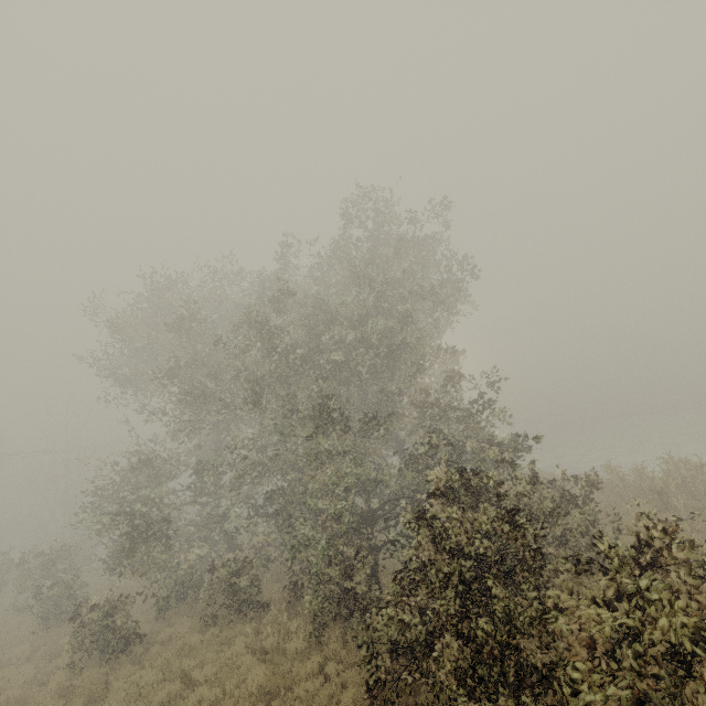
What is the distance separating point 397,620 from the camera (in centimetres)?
772

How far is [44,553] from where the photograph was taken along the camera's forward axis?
20641 mm

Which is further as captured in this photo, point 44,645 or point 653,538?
point 44,645

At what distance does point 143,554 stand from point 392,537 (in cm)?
944

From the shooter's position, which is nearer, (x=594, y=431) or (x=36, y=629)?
(x=36, y=629)

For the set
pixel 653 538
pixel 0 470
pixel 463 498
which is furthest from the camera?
pixel 0 470

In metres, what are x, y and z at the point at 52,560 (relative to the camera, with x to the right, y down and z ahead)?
(-17.27, 11.95, 20.28)

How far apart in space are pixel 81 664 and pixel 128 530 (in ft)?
13.6

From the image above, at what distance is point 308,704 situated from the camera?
26.6 feet

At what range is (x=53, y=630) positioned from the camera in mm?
16672

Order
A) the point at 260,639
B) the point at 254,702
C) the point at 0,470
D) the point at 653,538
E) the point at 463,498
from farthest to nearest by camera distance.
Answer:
the point at 0,470 > the point at 260,639 > the point at 254,702 > the point at 463,498 > the point at 653,538

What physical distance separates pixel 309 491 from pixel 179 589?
26.2 feet

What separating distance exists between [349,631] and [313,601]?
4.09 feet

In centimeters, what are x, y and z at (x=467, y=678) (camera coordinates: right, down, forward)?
(191, 545, 590)

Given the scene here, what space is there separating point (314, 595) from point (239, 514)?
6.89m

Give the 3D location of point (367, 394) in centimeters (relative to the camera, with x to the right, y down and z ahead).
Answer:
(69, 193, 1644)

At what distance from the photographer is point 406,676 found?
21.9ft

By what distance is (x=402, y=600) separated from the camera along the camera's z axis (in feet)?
25.0

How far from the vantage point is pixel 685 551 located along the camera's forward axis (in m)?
5.52

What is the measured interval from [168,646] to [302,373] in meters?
10.6

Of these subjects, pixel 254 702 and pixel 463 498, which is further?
pixel 254 702

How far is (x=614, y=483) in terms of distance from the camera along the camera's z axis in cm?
1898
